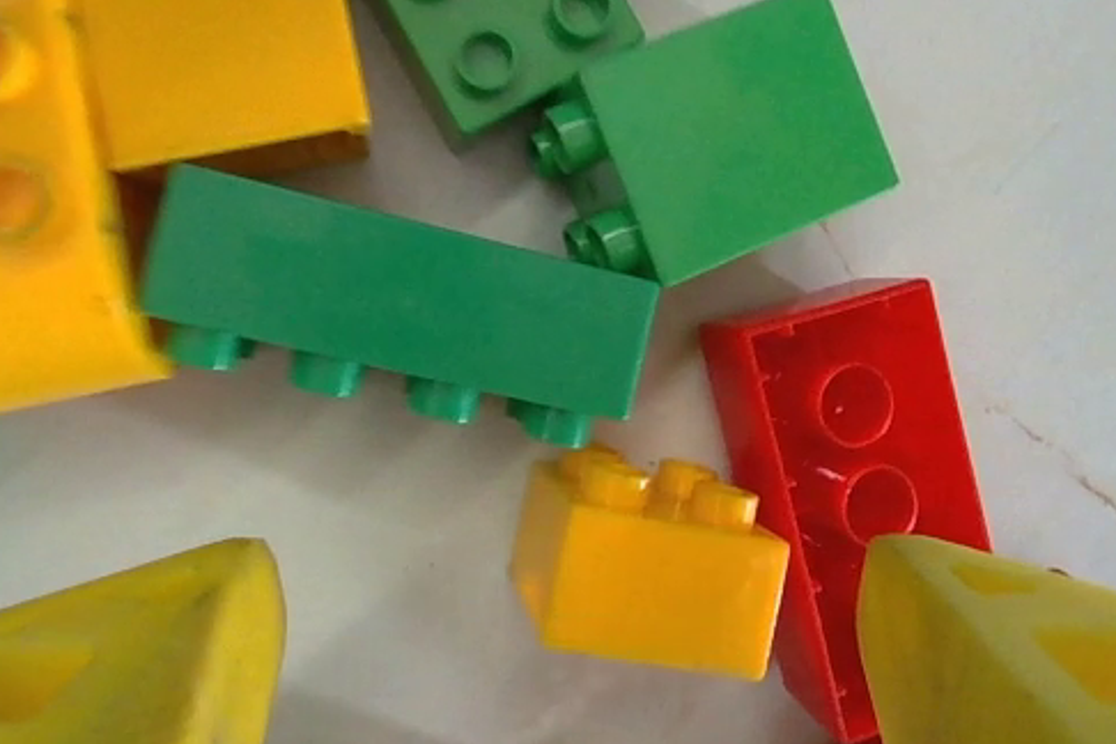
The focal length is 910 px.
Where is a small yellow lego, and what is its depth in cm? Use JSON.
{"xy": [648, 563], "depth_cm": 11.9}
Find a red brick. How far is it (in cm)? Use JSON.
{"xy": [848, 423], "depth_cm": 13.8}
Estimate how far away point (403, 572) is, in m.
0.143
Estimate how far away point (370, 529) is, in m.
0.142
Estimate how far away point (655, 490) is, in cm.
12.9
